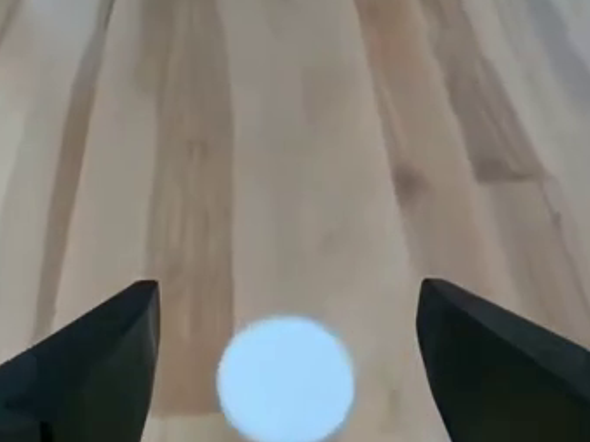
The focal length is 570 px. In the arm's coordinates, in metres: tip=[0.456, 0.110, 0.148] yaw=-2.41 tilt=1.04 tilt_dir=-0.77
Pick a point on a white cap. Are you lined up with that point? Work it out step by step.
White cap: at (288, 373)
Spot straight below the gripper: (306, 438)
Gap right in the image ≈ -0.005 m
Gap up in the image ≈ 0.020 m
Image right, in the arm's axes = (cos(yaw), sin(yaw)) = (cos(-2.41), sin(-2.41)) = (-0.744, -0.668)
Image up, in the arm's axes = (-sin(yaw), cos(yaw)) = (0.668, -0.744)
Move = gap right × image right + gap up × image up = -0.005 × (-0.744, -0.668) + 0.020 × (0.668, -0.744) = (0.017, -0.012) m
New position = tip + move = (0.456, 0.110) + (0.017, -0.012) = (0.473, 0.098) m
Distance to move = √(0.017² + (-0.012)²) = 0.021 m
Lined up (within 0.02 m)? 0.021 ≥ 0.02, so no
